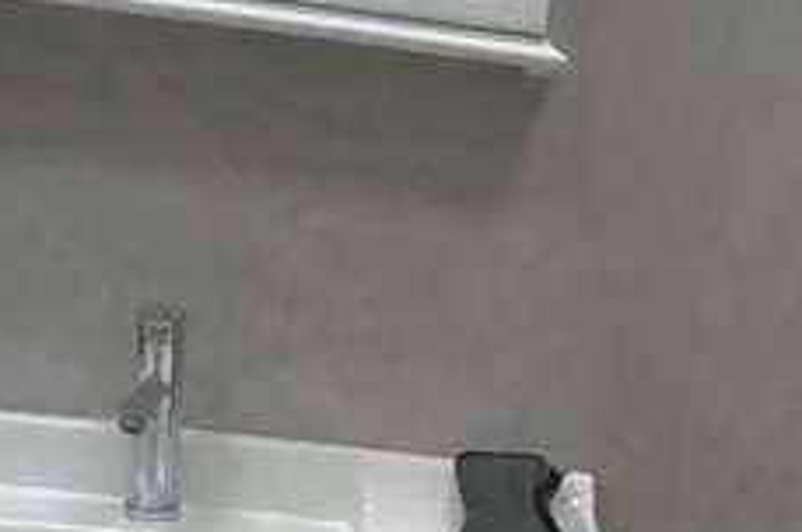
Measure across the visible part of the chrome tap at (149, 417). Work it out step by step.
Actual span ~ 19.0 cm
Edge pixels: (147, 520), (152, 306)
Apparent span = sqrt((152 - 147)**2 + (520 - 306)**2) = 214 px
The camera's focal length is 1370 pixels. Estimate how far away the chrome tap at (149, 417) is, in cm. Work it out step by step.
Distance = focal length * actual span / apparent span = 1370 * 19.0 / 214 = 121.6 cm
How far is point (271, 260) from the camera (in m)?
1.239
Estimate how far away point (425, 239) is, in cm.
124.4
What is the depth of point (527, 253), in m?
1.252
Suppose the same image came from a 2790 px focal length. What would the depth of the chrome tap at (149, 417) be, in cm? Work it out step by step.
Distance = focal length * actual span / apparent span = 2790 * 19.0 / 214 = 247.7 cm
